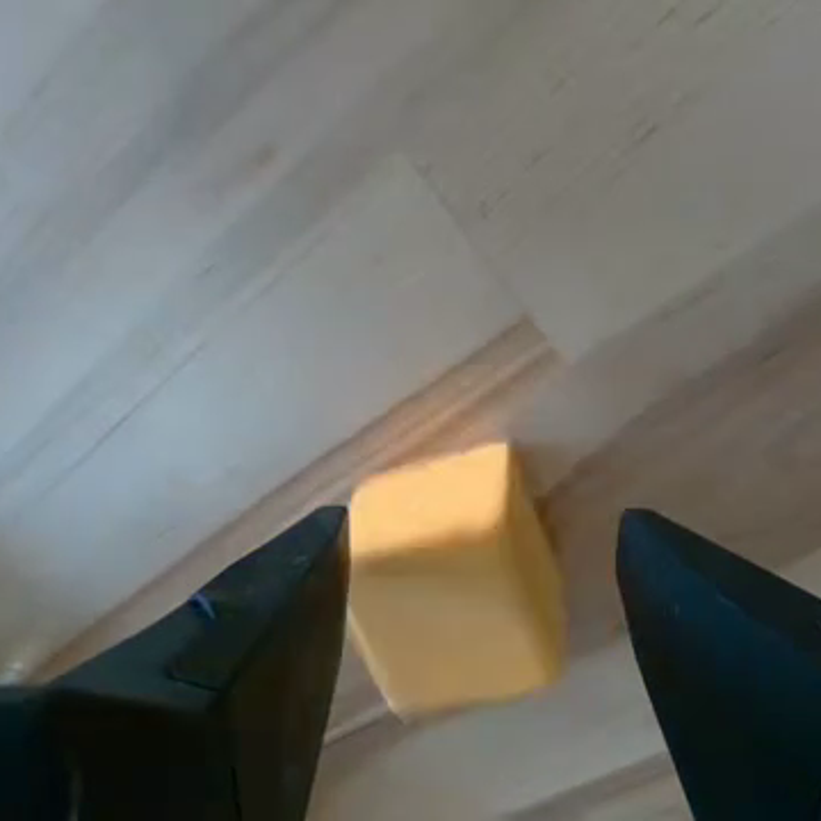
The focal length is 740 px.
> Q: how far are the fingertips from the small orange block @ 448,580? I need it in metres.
Roughly 0.010 m.
